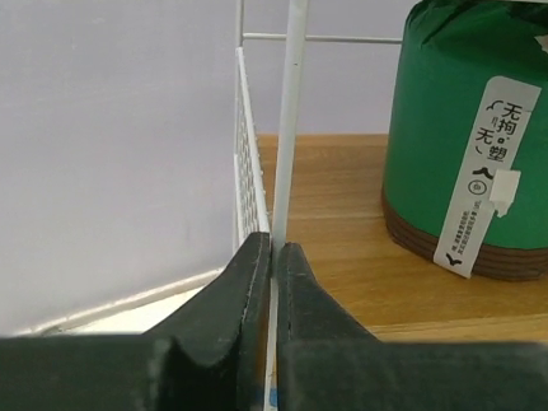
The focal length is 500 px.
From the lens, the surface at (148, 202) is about 19.3 in away.
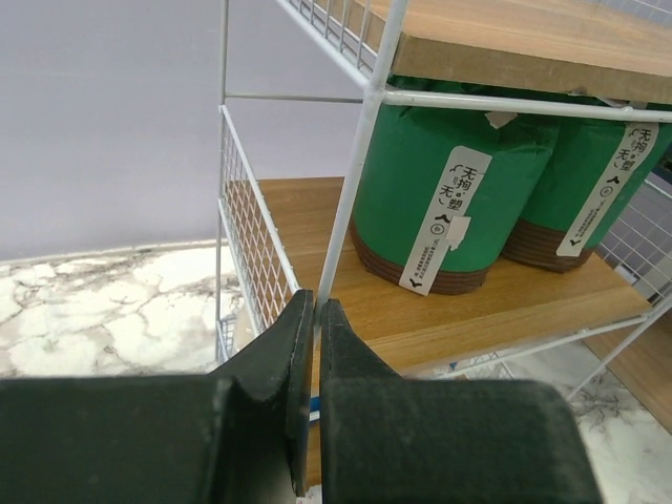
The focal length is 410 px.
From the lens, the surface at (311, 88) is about 20.9 in away.
